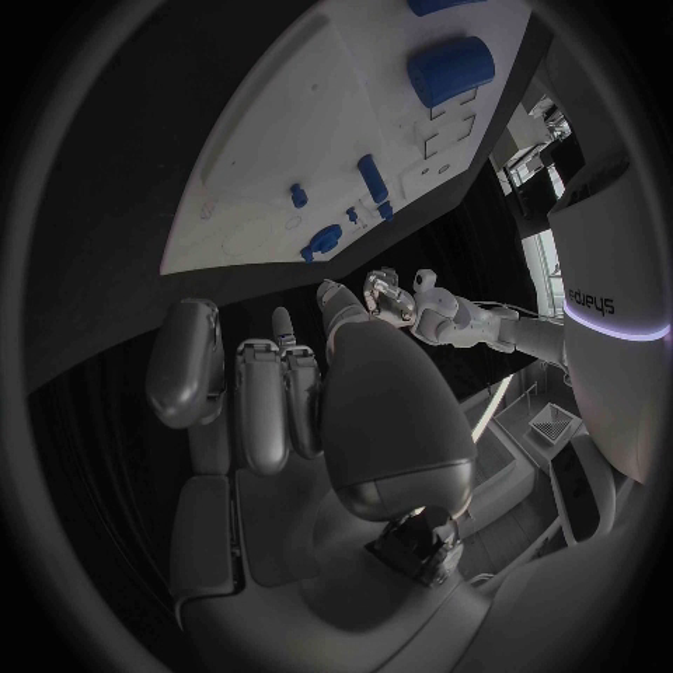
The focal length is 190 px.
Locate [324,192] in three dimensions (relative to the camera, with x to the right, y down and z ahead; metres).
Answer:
(-0.007, -0.115, 0.169)

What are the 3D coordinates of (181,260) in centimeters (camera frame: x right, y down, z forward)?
(-14.7, -5.9, 14.5)

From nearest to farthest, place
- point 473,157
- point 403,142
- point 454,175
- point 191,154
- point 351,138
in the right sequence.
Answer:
point 191,154 → point 351,138 → point 403,142 → point 473,157 → point 454,175

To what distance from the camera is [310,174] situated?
135 millimetres

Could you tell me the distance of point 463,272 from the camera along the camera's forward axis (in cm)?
118.8

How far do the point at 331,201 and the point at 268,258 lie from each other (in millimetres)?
123

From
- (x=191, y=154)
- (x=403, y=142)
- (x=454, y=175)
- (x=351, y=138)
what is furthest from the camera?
(x=454, y=175)

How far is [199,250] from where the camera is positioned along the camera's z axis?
15.3 cm

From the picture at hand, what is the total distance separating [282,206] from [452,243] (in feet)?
4.736

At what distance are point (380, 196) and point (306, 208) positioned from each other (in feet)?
0.258

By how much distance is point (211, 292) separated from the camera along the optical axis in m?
0.255

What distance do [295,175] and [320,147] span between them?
27 mm

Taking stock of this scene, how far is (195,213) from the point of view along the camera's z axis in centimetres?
11.4

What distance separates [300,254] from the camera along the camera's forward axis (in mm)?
323

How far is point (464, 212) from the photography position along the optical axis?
1.064 meters

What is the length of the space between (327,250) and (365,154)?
0.182 meters

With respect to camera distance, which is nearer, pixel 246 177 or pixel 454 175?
pixel 246 177

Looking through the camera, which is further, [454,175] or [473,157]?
[454,175]

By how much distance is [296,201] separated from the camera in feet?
0.456

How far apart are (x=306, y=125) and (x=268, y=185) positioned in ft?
0.157

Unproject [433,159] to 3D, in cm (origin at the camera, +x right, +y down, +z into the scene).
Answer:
(14.2, -19.7, 19.6)

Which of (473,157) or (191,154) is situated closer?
(191,154)

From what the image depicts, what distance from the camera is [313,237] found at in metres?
0.289
